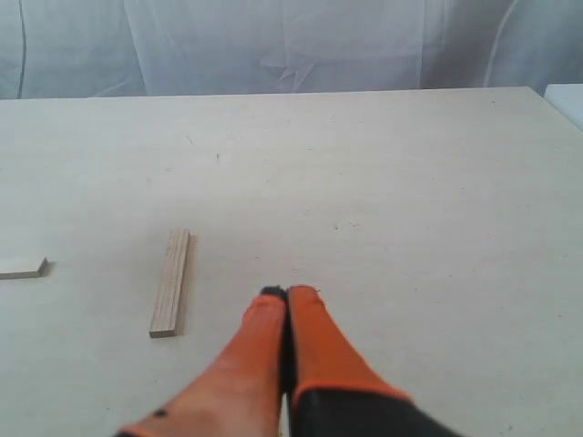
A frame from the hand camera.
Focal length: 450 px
Looking through the camera, pixel x=155, y=334 is about 0.319 m away.
Depth-wise, of pixel x=527, y=93 and pixel x=341, y=177, the nearer is pixel x=341, y=177.
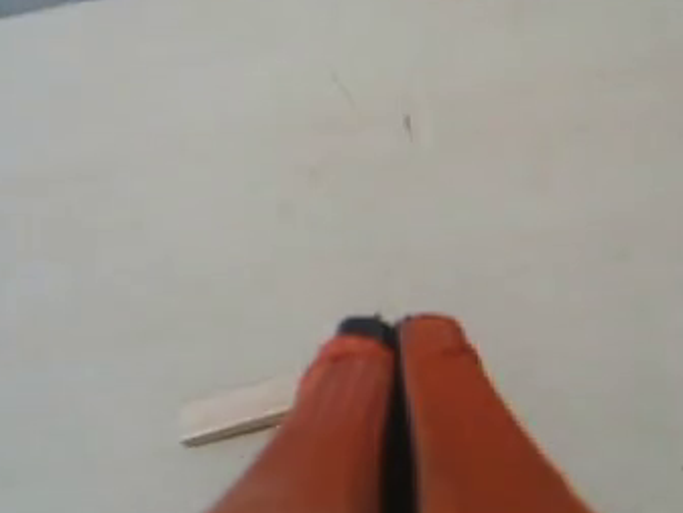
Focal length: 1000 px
Looking through the camera, pixel x=326, y=121 is about 0.571 m away.
Depth-wise, of pixel x=291, y=106 and pixel x=509, y=430, the nearer is pixel x=509, y=430.
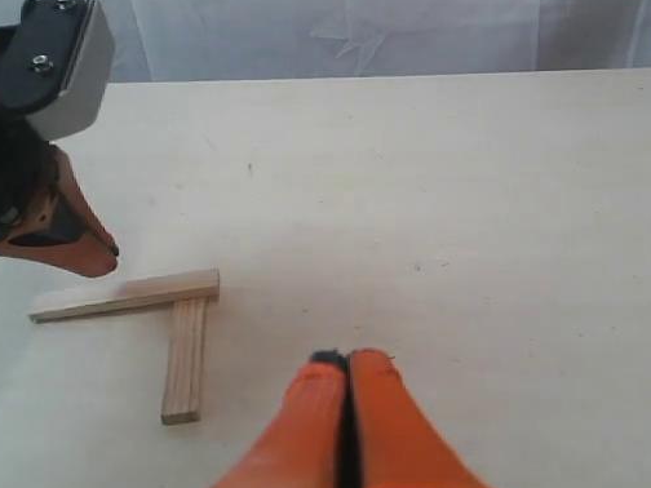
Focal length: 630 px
Looking through the camera, pixel x=552, y=140 is about 0.543 m away.
Depth-wise, of pixel x=4, y=165 and pixel x=113, y=75, the nearer is pixel x=4, y=165.
